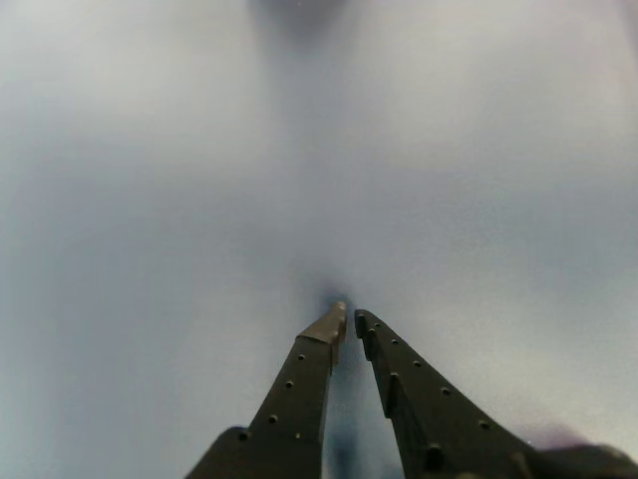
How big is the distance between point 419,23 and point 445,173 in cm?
8.7

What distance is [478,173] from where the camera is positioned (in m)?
0.133

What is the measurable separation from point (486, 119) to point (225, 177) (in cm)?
15.0

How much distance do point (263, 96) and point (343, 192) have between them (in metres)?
0.074

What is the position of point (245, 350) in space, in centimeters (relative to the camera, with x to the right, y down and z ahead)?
(-3.8, 6.4, 14.2)

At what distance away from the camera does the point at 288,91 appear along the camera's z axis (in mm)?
143

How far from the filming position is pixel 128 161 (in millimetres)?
150

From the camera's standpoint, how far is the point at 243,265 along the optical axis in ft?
0.468

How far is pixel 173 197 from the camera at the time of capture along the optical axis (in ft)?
0.483

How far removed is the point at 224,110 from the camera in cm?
14.6

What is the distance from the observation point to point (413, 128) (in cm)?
13.7

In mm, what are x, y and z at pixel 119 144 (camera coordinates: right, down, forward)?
(-119, -59, 151)

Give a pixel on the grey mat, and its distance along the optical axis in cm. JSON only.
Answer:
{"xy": [179, 200], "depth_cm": 14.7}

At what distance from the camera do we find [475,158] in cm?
13.4

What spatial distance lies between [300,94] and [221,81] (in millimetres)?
48
